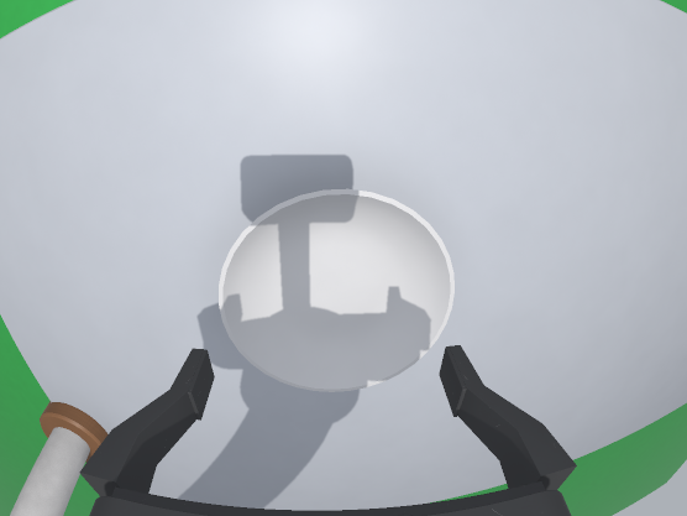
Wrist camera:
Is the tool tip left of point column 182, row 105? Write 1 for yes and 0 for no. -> 0
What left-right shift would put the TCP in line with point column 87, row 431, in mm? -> 252 left
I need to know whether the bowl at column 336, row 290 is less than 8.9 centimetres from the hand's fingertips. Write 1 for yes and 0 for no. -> 0
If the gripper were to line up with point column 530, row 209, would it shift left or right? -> right
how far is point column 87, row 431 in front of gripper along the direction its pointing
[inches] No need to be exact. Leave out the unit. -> 3
